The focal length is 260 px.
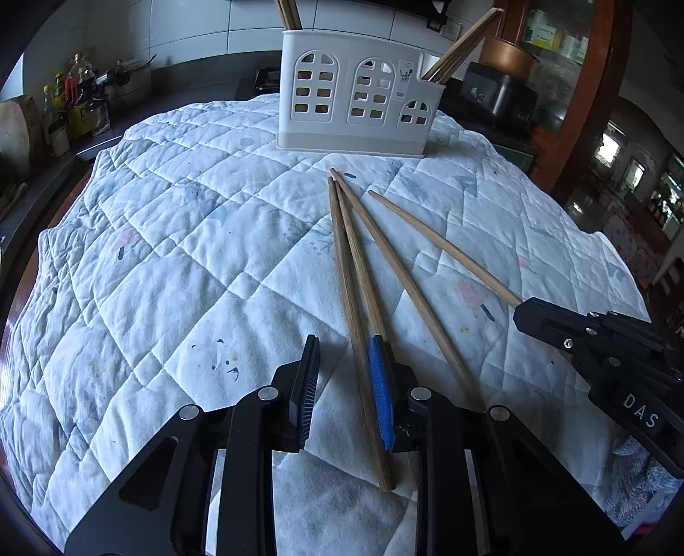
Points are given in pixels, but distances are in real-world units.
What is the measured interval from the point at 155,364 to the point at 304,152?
255 millimetres

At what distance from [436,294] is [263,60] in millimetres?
1072

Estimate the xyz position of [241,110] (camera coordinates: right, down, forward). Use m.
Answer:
(-0.186, -0.299, 0.381)

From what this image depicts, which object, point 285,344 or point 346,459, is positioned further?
point 285,344

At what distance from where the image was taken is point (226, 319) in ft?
0.439

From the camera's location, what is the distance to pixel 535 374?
135 millimetres

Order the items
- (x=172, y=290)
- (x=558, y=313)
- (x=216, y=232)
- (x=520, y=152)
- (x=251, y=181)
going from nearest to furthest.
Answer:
(x=558, y=313) → (x=172, y=290) → (x=216, y=232) → (x=251, y=181) → (x=520, y=152)

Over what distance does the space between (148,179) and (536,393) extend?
1.312ft

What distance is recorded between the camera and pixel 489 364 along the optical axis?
5.41 inches

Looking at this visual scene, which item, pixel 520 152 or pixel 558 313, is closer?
pixel 558 313

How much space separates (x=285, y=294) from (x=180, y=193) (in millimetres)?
157

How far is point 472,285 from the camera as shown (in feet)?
0.583

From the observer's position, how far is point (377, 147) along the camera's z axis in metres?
0.293

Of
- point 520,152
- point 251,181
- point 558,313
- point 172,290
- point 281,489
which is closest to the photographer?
point 281,489

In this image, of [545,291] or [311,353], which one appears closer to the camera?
[311,353]

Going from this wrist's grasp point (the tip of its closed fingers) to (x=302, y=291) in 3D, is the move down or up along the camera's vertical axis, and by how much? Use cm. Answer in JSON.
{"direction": "up", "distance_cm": 2.6}

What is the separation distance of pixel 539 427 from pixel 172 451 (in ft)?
0.606

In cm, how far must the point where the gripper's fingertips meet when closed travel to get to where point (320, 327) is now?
1.8

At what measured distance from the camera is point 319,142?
0.275 m

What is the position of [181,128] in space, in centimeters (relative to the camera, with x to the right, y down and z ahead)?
(-26.7, -24.0, 31.7)

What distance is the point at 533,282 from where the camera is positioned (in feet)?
0.636

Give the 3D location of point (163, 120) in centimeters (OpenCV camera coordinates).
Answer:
(-34.9, -29.9, 35.1)

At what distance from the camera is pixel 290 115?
0.808 feet

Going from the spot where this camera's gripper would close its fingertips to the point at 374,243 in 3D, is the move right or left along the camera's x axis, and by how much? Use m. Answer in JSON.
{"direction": "right", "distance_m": 0.021}

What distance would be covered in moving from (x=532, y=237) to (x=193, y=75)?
114.7cm

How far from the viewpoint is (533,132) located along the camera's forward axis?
2.606 ft

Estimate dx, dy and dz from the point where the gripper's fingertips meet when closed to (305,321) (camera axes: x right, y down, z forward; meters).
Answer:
(-0.022, -0.010, 0.010)
